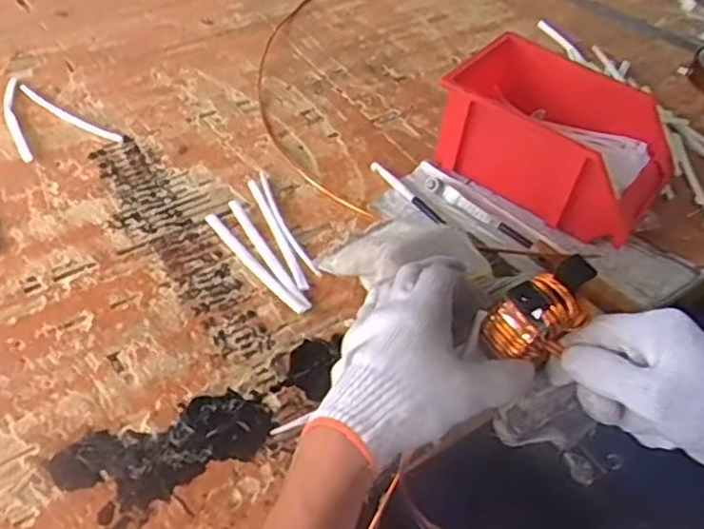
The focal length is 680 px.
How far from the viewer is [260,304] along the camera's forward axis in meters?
0.653

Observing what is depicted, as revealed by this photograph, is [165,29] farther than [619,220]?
Yes

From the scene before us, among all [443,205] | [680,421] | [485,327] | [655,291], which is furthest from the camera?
[443,205]

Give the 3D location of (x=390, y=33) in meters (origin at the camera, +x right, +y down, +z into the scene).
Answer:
(0.056, -0.336, 0.988)

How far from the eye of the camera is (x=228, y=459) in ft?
1.797

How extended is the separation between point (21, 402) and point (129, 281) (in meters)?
0.149

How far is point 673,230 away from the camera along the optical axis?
74.1 cm

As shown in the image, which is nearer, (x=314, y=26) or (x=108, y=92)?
(x=108, y=92)

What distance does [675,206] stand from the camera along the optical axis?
0.767 m

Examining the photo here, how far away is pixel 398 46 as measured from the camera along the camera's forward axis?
970 mm

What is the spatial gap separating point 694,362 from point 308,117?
1.844 ft

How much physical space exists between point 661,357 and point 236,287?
15.42 inches

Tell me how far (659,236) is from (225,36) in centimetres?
63.4

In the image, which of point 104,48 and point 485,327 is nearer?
point 485,327

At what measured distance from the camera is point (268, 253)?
0.694 meters

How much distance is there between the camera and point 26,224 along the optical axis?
69.7cm

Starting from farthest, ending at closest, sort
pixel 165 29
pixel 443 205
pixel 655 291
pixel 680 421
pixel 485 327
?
pixel 165 29 > pixel 443 205 > pixel 655 291 > pixel 485 327 > pixel 680 421

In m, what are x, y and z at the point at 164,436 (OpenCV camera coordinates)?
(-0.154, 0.141, 0.556)

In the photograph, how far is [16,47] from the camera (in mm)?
916

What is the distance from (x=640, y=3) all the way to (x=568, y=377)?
83.1 cm

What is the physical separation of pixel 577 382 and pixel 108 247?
46.9 centimetres

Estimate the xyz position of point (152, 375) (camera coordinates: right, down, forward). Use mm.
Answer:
(-174, 97, 591)

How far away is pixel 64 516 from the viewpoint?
510mm
